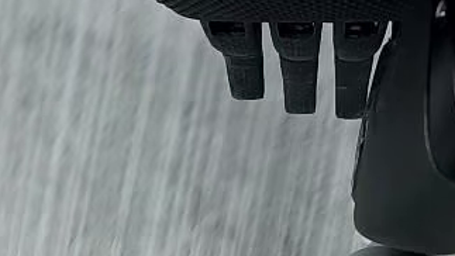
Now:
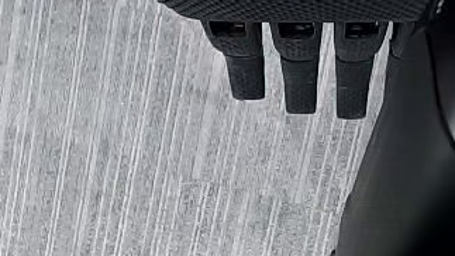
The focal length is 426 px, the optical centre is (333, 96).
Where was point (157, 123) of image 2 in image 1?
hidden
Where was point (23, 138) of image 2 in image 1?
[100, 48]
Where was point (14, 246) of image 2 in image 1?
[83, 174]
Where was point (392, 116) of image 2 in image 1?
on the gripper
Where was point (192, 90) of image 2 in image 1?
out of view
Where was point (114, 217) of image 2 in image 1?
[203, 131]
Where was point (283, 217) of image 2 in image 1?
hidden
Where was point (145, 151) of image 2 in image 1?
hidden
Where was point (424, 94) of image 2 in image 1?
on the gripper
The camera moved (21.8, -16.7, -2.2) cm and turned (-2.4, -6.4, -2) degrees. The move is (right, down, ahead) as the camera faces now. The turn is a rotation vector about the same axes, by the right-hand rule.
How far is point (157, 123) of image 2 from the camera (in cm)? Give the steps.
In image 1: hidden, so can't triangulate
Depth by eye ≈ 63.5 cm
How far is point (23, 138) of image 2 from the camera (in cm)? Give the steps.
In image 1: (100, 48)
Lens distortion: small
Without the rotation = (100, 48) rotated by (2.4, 6.4, 2) degrees = (159, 26)
Disparity in x = 159 - 23 = 136 px
Pixels from centre = 159 - 333 = -174 px
Depth = (focal length × move right - pixels from centre × move ahead) / disparity = (426 × 21.8 - (-174) × (-2.2)) / 136 = (9286.8 - 382.8) / 136 = 8904 / 136 = 65.5 cm
